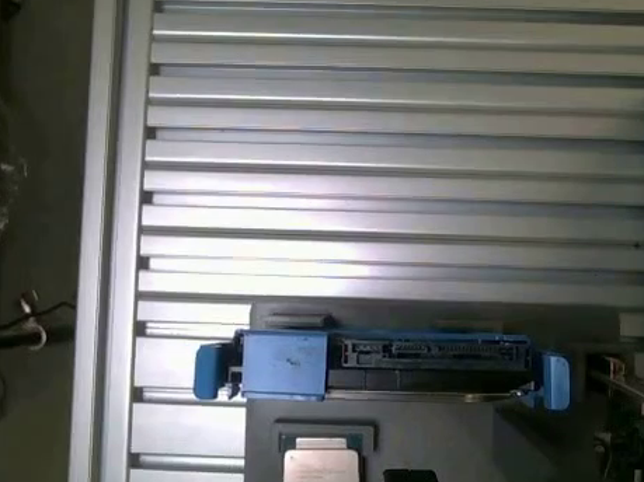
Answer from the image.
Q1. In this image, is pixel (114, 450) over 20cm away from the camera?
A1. Yes

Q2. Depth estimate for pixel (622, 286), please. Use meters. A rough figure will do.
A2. 0.31

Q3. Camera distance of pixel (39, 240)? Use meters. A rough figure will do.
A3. 1.21

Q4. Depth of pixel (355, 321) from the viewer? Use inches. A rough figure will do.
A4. 13

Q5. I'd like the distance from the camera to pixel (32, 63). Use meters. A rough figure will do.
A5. 1.27

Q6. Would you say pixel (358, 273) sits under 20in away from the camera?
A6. Yes

